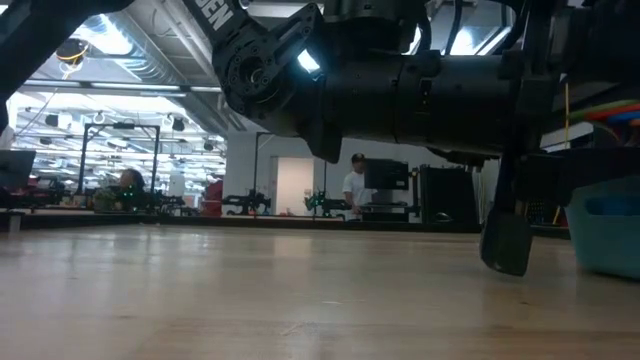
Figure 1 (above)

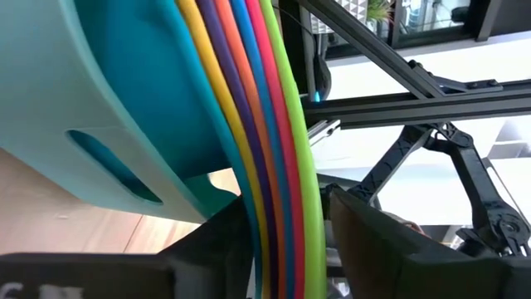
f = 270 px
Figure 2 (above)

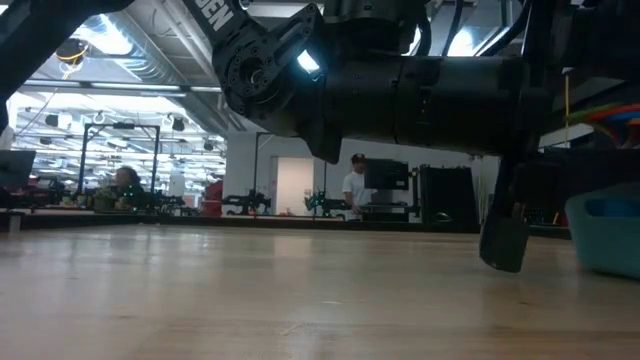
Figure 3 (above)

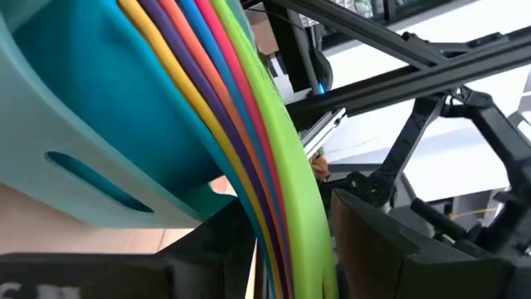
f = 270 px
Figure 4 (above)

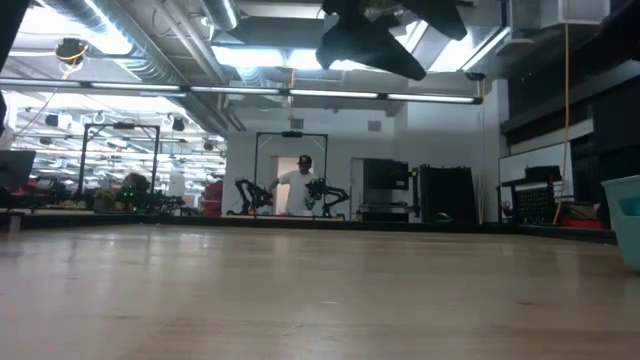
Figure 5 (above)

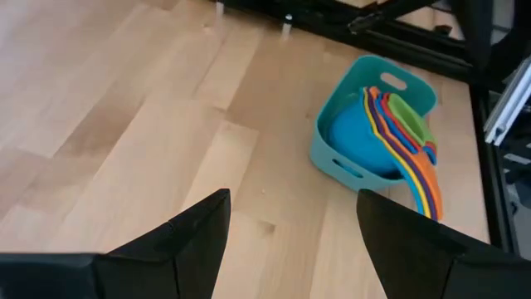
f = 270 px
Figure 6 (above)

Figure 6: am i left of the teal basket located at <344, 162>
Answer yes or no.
yes
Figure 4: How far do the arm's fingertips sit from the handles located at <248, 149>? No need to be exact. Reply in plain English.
The handles located at <248, 149> are located 39 millimetres from the end effector's fingertips.
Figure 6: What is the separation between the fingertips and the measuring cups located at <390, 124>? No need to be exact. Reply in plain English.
From the end effector fingertips to the measuring cups located at <390, 124> it is 186 millimetres.
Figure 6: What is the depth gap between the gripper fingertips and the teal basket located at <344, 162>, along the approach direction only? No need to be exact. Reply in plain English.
The forward distance from the fingertips along the tool axis to the teal basket located at <344, 162> is 151 millimetres.
